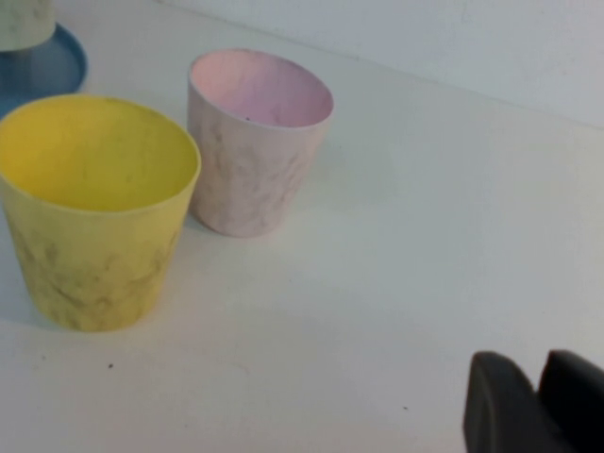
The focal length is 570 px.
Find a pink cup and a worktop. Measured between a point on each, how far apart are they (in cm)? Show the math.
Pink cup: at (257, 139), depth ≈ 28.6 cm
Worktop: at (397, 237), depth ≈ 39.2 cm
Gap across the image ≈ 10.3 cm
Depth gap = 39.2 - 28.6 = 10.6 cm
Total distance = √(gap across the image² + depth gap²) = √(10.3² + 10.6²) = 14.8 cm
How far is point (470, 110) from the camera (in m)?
0.575
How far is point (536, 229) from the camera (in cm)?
45.2
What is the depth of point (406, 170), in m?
0.458
